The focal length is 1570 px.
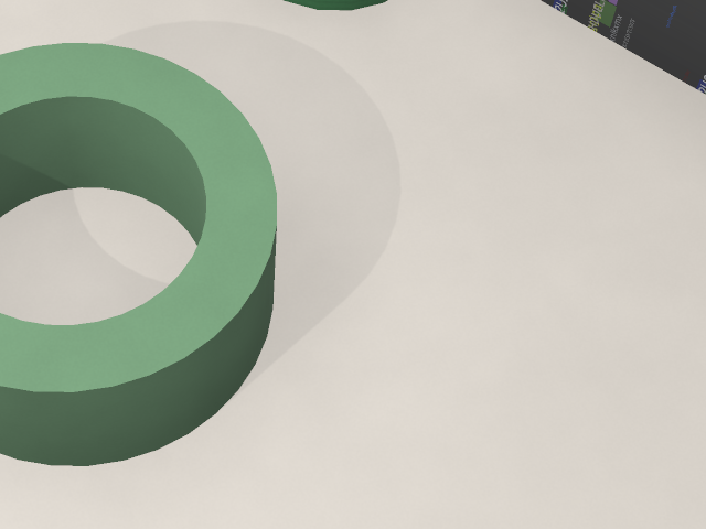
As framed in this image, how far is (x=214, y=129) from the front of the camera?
45.4 cm

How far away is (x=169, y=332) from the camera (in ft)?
1.376

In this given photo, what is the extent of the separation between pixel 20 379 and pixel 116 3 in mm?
175

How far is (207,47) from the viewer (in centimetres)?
53.0

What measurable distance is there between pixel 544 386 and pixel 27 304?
0.519 feet

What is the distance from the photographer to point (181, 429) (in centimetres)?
45.2

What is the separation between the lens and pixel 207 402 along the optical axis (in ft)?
1.477

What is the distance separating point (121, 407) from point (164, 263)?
0.074 m

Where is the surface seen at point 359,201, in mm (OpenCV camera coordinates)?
(2, -20, 502)

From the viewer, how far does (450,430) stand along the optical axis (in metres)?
0.463

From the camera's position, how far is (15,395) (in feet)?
1.350

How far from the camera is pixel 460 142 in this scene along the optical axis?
51.7 cm

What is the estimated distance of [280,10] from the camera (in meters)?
0.540

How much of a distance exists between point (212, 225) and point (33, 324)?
0.186 ft

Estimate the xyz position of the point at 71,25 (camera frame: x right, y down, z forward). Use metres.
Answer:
(-0.095, -0.081, 0.531)

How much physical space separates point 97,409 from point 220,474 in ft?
0.159

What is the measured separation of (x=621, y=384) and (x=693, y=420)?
24mm

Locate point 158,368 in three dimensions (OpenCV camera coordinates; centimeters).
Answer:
(-5.1, 2.7, 41.4)
